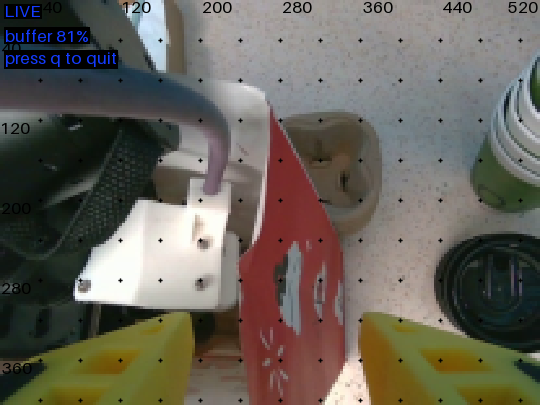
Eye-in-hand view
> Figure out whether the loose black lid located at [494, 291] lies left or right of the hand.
The loose black lid located at [494, 291] lies to the gripper's right.
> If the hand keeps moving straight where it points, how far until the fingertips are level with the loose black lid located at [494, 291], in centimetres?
Counting only the direction the gripper points, the loose black lid located at [494, 291] is ahead of the jaw tips by 13.6 centimeters.
